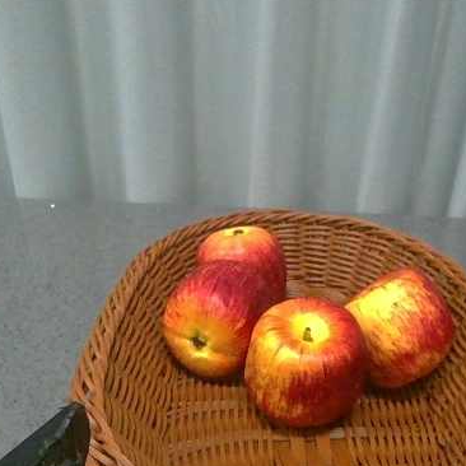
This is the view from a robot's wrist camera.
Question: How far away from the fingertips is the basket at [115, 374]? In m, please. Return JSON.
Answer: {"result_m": 0.178}

